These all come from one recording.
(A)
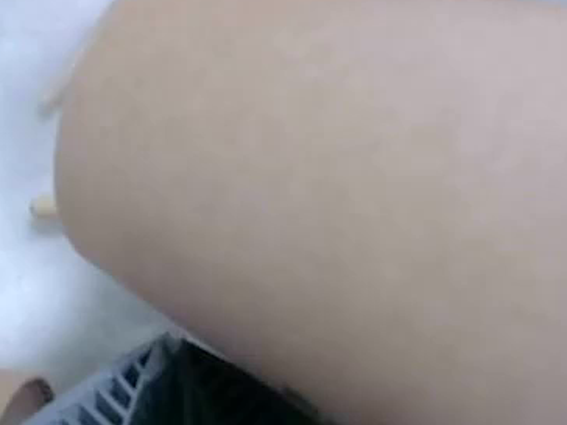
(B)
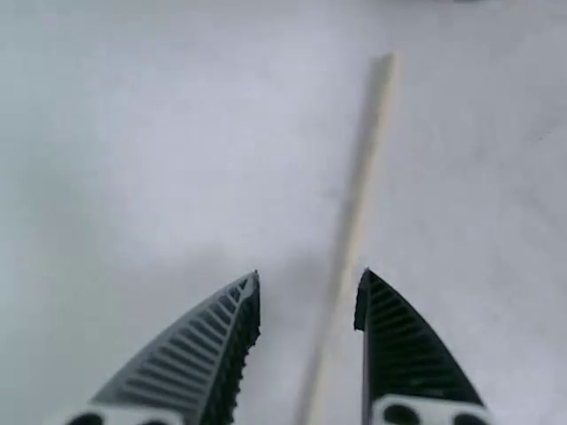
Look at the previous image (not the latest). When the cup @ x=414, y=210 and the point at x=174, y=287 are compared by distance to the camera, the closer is the cup @ x=414, y=210.
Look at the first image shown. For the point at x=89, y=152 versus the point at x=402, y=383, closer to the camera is the point at x=402, y=383.
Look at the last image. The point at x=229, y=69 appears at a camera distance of 12.8 cm.
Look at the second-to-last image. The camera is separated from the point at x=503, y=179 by 7.3 cm.
